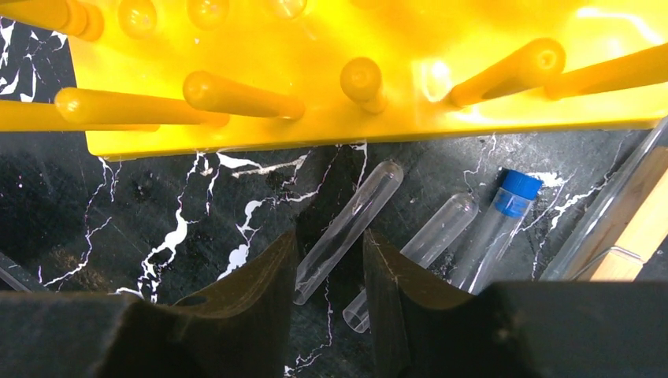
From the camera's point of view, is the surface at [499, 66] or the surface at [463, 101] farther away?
surface at [463, 101]
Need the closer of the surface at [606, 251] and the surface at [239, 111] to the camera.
surface at [239, 111]
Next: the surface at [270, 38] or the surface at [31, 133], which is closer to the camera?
surface at [270, 38]
